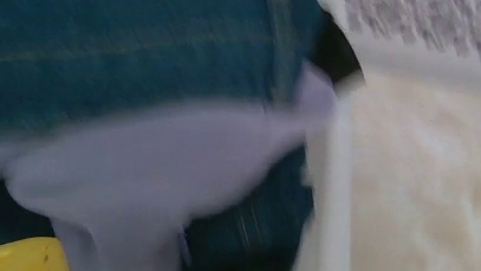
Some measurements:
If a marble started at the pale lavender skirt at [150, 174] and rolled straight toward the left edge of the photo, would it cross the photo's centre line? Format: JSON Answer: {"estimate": "no"}
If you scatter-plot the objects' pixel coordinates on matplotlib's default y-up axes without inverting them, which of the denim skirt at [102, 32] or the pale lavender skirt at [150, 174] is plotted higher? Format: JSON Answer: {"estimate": "the pale lavender skirt"}
